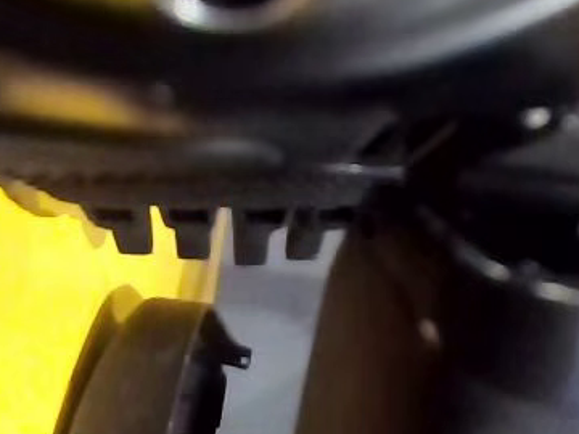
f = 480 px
Question: Which is further into the scene, point [58, 426] or point [166, 57]?
Answer: Point [58, 426]

Question: When you look at this picture and think about how far things are from the camera, which would you say is nearer, point [34, 402] or point [317, 100]?
Answer: Point [317, 100]

Question: Guess how far point [269, 73] is from the lens. Round it. Write numbers in words.
Answer: Five centimetres

Question: what is distance of point [142, 172] to the camera
Round it. Write numbers in words.
Answer: Six centimetres

Question: I'd like the distance from the camera to point [2, 364]. Round it. Write numbers in words.
Answer: Thirteen centimetres

